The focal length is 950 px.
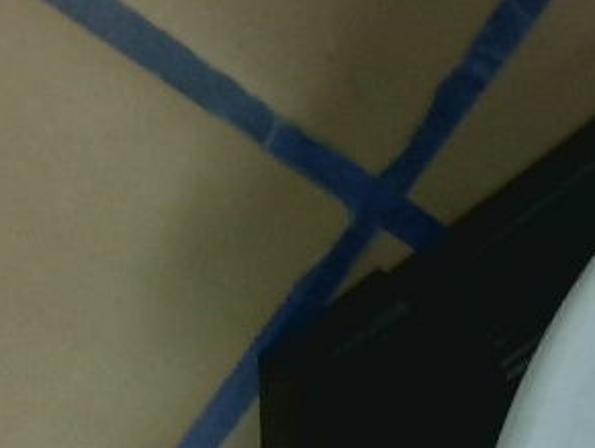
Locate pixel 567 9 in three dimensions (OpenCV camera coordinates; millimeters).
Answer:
(63, -50, 221)

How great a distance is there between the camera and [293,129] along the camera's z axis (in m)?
0.23

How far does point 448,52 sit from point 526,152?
31 millimetres

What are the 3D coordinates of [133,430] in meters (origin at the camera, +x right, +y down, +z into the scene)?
(-0.042, 0.053, 0.245)

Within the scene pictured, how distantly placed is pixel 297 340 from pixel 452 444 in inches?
1.90

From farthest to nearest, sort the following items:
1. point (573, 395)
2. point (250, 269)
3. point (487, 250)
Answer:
1. point (250, 269)
2. point (487, 250)
3. point (573, 395)

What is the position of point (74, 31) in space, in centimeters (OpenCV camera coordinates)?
(-4.9, -4.2, 22.2)

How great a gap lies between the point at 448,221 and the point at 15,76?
0.10m

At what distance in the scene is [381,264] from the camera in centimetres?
23.5

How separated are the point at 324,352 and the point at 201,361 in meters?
0.04

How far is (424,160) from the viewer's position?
0.23 meters

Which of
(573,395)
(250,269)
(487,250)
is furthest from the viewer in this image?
(250,269)

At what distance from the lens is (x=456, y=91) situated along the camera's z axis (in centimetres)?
22.5

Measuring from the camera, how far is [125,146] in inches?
8.99

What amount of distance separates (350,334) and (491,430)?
0.131 ft

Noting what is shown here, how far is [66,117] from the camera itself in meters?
0.23

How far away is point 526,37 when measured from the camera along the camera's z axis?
22.3cm

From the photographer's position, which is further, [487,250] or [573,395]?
[487,250]

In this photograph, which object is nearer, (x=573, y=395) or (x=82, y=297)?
(x=573, y=395)

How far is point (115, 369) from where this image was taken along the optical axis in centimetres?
24.1

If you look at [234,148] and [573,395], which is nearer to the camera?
[573,395]

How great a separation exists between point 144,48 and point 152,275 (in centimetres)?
5.3

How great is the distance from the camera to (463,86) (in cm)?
22.5
